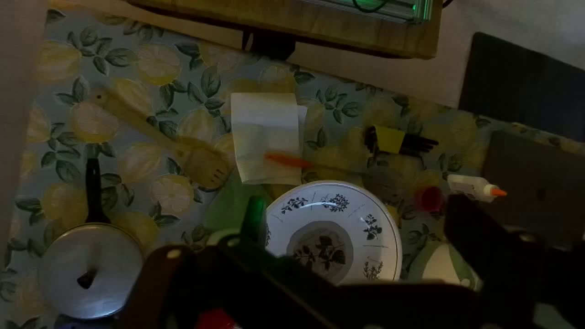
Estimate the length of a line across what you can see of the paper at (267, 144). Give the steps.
Actual span: about 17.7 cm
Opposite edges: (267, 182), (268, 93)
Apparent span = sqrt((268 - 267)^2 + (182 - 93)^2) = 89 px
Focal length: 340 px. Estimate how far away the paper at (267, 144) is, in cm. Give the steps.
Depth = focal length * actual span / apparent span = 340 * 17.7 / 89 = 67.6 cm
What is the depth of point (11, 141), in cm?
119.3
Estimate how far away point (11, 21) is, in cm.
116.5
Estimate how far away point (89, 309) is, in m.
0.56
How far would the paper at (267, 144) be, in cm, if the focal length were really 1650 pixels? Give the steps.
Depth = focal length * actual span / apparent span = 1650 * 17.7 / 89 = 328.1 cm
